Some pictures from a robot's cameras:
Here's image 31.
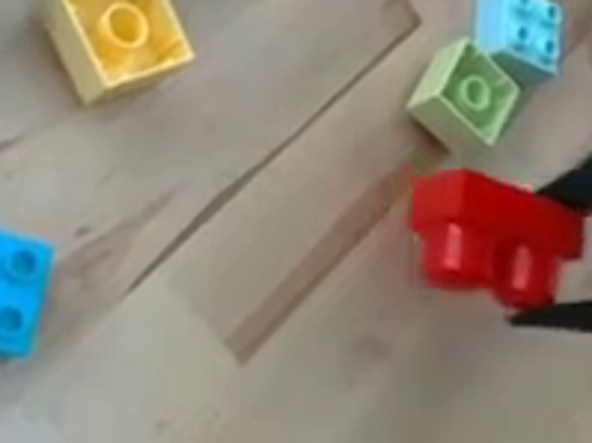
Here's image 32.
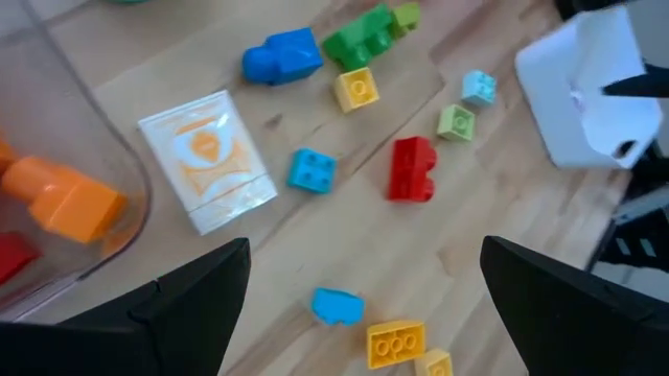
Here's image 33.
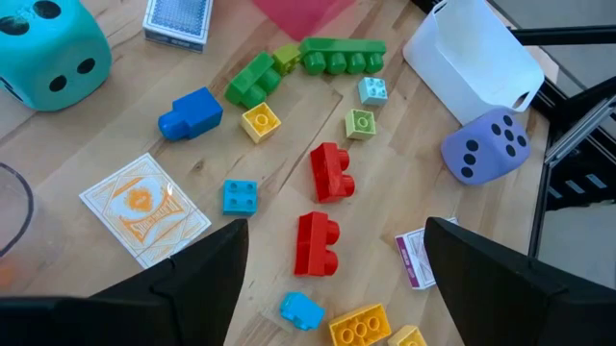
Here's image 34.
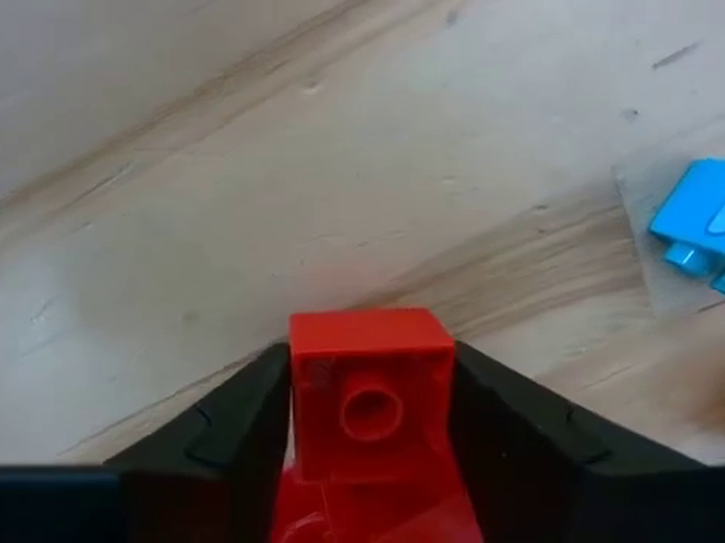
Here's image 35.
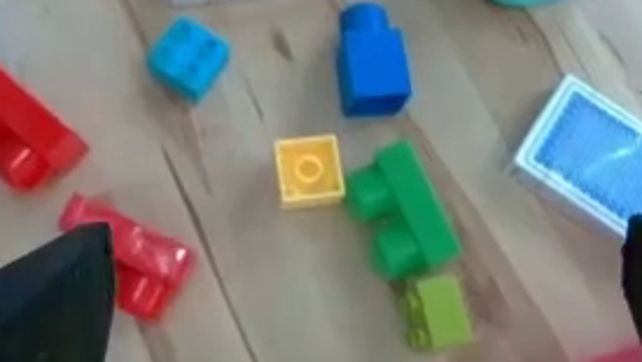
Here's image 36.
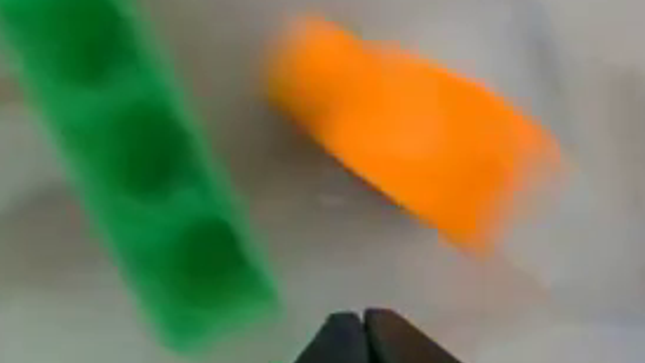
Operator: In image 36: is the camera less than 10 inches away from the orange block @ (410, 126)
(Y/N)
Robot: Y
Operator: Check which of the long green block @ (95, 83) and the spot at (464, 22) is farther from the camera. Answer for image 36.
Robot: the spot at (464, 22)
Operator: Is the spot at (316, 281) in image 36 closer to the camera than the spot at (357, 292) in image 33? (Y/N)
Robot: Y
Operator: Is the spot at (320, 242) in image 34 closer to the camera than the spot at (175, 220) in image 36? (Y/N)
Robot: Y
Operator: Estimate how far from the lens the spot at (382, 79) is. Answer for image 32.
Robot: about 13.7 inches
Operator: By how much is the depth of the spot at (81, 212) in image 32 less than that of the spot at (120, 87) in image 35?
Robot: 8.5 inches
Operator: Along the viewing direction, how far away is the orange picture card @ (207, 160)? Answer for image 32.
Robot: about 9.8 inches
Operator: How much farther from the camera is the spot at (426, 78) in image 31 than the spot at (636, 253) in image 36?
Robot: 5.5 inches
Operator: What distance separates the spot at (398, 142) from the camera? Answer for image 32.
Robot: about 13.6 inches
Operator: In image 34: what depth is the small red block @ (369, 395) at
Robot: about 3.6 inches
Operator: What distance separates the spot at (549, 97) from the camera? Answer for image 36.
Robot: about 9.1 inches
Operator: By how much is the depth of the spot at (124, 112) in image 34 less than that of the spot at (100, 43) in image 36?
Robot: 3.6 inches
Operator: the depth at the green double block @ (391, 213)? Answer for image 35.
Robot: about 15.4 inches
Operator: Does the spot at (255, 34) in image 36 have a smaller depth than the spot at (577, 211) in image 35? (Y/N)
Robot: Y
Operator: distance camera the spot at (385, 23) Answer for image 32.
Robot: about 12.4 inches
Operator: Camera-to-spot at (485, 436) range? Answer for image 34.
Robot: about 3.3 inches
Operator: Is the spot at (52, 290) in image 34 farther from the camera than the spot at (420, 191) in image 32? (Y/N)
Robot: N
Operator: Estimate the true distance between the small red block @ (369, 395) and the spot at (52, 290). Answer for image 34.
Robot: about 2.8 inches
